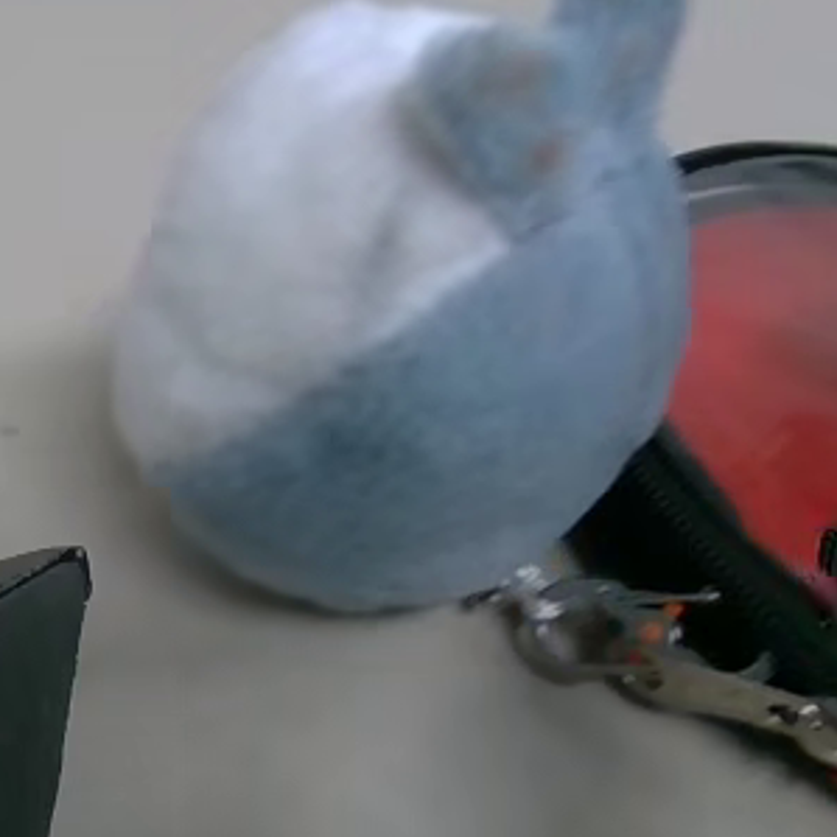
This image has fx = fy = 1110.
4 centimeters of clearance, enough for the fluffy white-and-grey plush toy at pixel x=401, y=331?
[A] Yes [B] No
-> B
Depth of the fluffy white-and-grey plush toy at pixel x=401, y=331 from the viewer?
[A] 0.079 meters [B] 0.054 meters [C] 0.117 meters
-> C
